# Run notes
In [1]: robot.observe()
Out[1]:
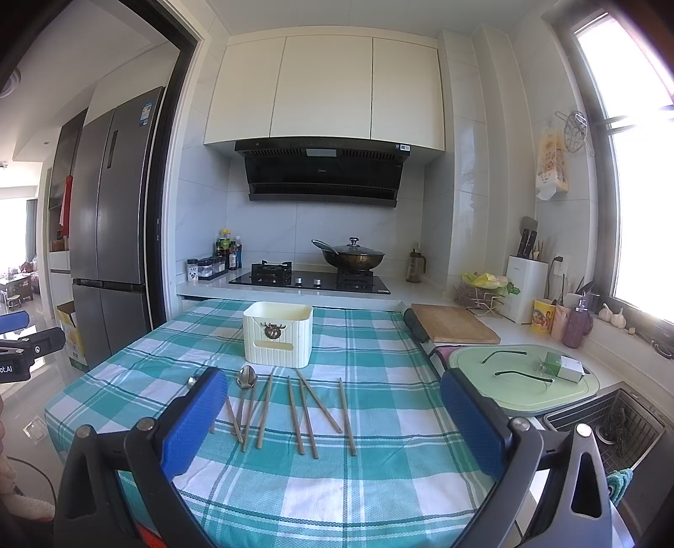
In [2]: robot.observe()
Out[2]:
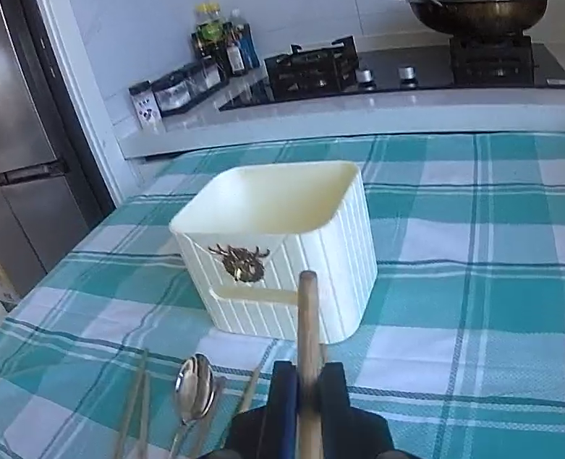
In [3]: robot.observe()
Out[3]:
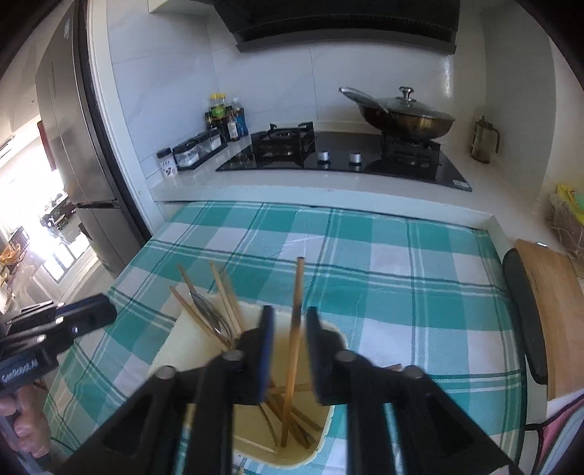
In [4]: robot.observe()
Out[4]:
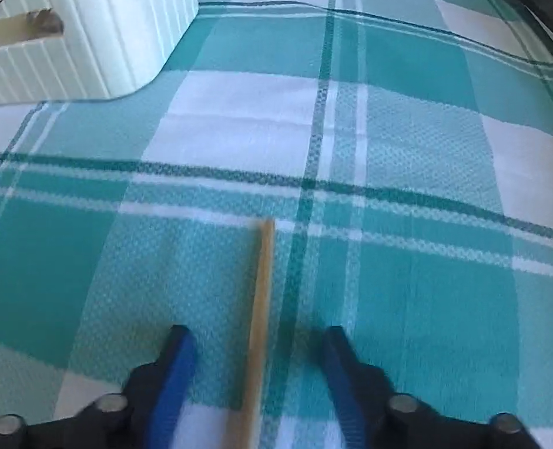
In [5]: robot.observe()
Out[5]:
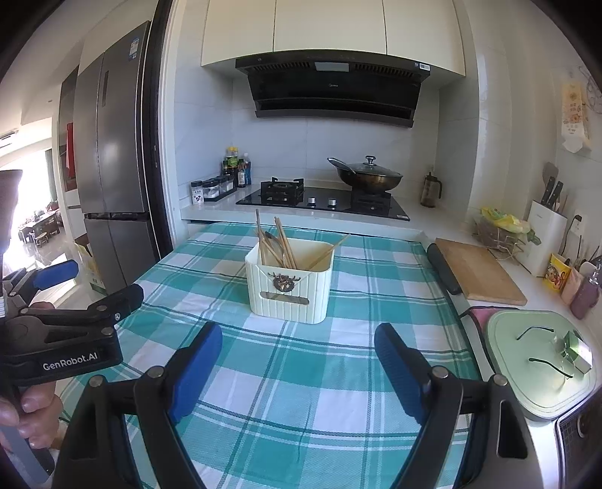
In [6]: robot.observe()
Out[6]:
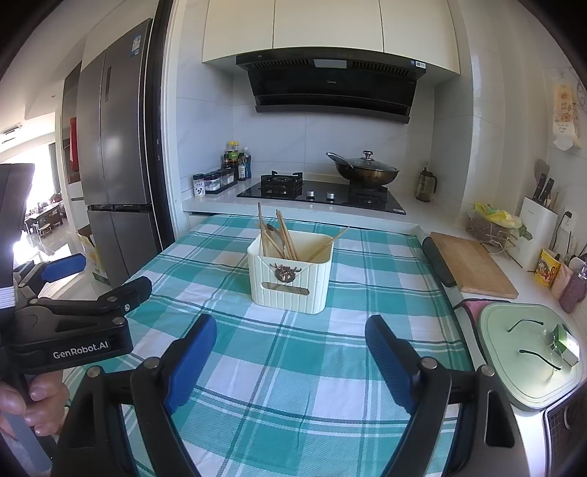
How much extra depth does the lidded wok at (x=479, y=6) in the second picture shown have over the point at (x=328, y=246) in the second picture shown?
0.373 m
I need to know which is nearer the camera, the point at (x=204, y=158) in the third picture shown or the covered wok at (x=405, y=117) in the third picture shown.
the covered wok at (x=405, y=117) in the third picture shown
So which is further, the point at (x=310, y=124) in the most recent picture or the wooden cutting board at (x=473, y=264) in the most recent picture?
the point at (x=310, y=124) in the most recent picture
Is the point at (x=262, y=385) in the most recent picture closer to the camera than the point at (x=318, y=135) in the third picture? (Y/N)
Y
